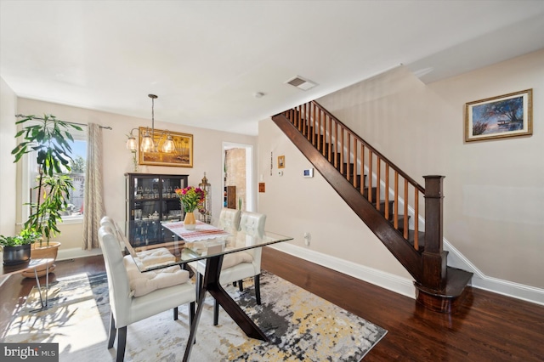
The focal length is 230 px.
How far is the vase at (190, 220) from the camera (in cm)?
256.6
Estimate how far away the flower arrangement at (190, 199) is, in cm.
245.5
